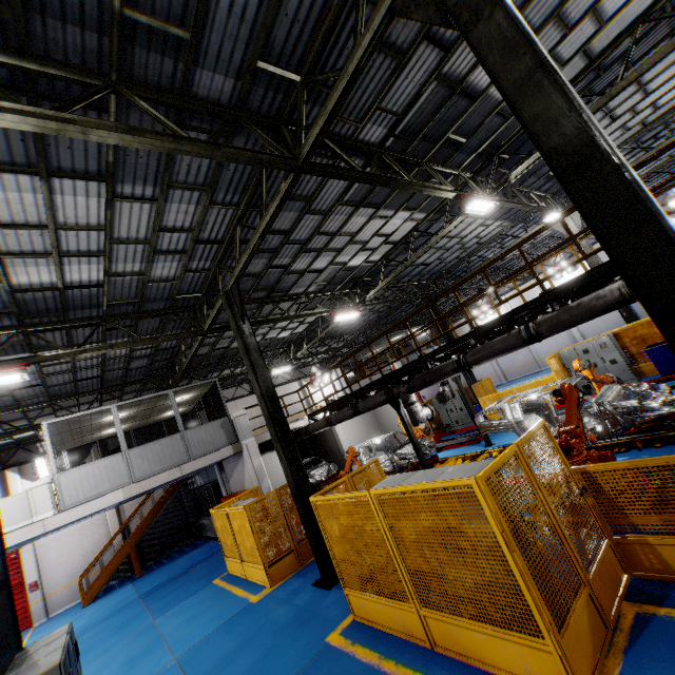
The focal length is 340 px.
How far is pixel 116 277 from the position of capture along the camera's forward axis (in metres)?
9.13

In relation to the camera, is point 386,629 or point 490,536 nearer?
point 490,536

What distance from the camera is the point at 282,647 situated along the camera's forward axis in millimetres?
6359

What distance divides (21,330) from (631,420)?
52.9 ft

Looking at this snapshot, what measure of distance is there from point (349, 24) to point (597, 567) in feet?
28.6

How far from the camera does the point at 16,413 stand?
1500cm

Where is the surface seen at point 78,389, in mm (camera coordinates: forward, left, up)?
(15289, 11730, -2365)

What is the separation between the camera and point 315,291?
15812 mm

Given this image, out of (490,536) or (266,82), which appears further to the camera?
(266,82)

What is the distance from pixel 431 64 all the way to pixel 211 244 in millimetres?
6635

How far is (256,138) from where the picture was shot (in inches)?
270

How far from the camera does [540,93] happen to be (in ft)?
10.6

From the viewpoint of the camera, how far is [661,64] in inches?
400

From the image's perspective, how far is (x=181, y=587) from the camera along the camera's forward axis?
1277 centimetres

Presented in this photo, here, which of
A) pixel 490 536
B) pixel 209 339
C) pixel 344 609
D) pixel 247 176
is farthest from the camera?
pixel 209 339

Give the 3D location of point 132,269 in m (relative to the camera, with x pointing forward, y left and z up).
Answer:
(9.07, 5.51, 1.83)

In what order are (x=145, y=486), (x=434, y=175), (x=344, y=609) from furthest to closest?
(x=145, y=486) → (x=434, y=175) → (x=344, y=609)

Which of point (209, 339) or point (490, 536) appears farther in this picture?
point (209, 339)

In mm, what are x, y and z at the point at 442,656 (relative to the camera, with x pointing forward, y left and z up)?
(4582, -1425, -4331)

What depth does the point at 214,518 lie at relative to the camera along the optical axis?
1244 centimetres

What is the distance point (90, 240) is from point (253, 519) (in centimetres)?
832

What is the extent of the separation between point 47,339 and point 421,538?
1208 cm

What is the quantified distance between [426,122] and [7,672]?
480 inches
